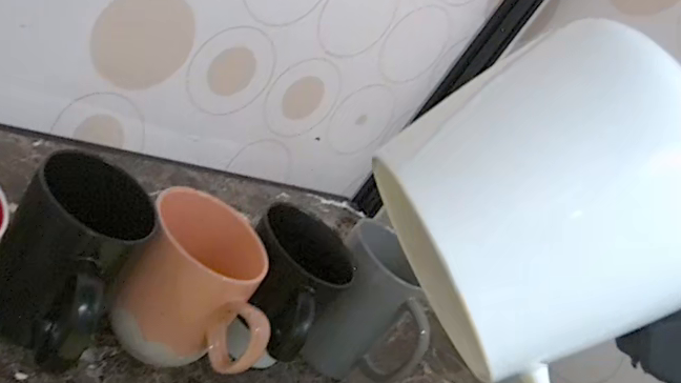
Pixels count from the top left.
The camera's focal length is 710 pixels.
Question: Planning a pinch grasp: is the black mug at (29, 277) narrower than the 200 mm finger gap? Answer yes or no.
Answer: Yes.

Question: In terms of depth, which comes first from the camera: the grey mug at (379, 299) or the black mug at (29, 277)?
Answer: The black mug.

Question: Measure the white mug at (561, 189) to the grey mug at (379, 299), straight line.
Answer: Around 388 mm.

